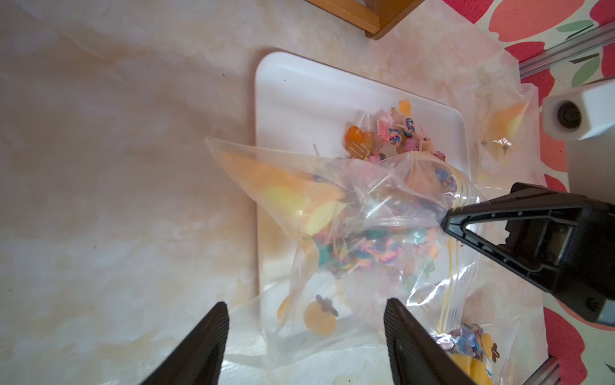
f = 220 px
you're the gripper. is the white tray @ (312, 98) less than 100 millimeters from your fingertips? no
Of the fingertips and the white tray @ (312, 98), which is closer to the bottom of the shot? the fingertips
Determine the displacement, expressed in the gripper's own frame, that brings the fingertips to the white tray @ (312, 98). 10 millimeters right, then 64 millimeters up, then 193 millimeters forward
